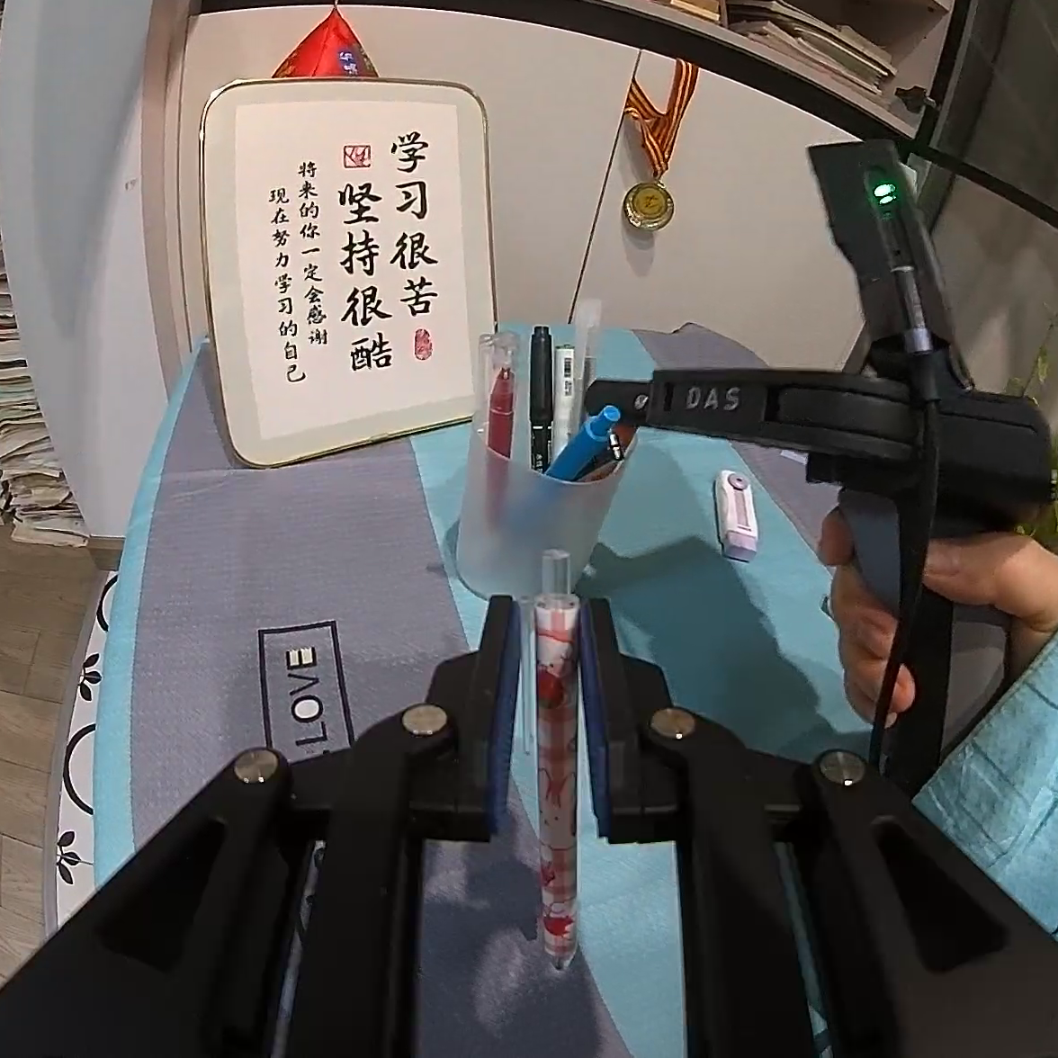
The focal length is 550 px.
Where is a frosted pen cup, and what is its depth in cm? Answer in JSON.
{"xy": [515, 515], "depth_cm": 23.3}
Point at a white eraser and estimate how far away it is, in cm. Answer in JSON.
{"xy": [730, 491], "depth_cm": 37.0}
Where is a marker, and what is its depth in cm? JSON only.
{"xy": [580, 451], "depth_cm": 20.4}
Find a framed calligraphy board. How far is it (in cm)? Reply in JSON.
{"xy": [345, 194], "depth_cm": 28.8}
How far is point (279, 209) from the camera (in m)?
0.266
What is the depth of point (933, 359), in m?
0.111
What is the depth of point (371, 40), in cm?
42.1
